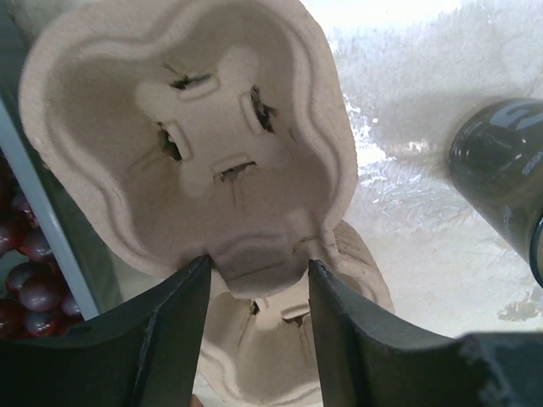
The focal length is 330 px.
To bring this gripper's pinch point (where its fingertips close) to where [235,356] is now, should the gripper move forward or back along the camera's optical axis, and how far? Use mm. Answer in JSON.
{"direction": "forward", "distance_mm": 37}

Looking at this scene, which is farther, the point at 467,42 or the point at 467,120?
the point at 467,120

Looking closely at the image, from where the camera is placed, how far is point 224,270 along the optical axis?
0.143 meters

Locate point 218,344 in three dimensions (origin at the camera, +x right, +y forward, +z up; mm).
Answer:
(-31, 174, -73)

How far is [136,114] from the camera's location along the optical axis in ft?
0.459

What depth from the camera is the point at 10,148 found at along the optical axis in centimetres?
12.5

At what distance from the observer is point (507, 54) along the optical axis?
0.186 metres

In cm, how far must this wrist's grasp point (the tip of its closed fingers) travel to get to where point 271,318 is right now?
8.4

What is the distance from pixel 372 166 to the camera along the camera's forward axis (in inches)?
8.35

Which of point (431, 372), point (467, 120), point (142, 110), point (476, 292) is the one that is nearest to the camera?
point (431, 372)

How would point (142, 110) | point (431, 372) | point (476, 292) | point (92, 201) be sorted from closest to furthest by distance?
point (431, 372)
point (92, 201)
point (142, 110)
point (476, 292)

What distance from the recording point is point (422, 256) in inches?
9.85

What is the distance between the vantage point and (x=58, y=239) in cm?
14.5

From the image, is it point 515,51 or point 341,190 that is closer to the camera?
point 341,190

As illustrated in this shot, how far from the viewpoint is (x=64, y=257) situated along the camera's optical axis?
0.150 metres

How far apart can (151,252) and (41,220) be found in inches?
1.96

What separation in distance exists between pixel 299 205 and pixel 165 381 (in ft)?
0.279

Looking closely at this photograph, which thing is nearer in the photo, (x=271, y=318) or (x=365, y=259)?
(x=365, y=259)

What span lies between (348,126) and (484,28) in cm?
12.8

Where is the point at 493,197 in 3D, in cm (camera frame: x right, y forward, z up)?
(10.3, 15.7, 0.4)

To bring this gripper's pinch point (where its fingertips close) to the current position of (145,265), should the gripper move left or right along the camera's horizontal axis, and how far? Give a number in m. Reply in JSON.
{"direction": "left", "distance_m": 0.046}

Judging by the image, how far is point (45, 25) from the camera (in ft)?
0.532

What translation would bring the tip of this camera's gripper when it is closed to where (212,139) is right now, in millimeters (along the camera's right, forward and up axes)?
(-22, 9, 56)

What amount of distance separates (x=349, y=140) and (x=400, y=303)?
200 millimetres

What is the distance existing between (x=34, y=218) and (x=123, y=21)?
13.3 centimetres

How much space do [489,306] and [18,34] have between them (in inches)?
14.66

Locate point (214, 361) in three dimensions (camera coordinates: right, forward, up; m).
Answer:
(-0.033, 0.175, -0.083)
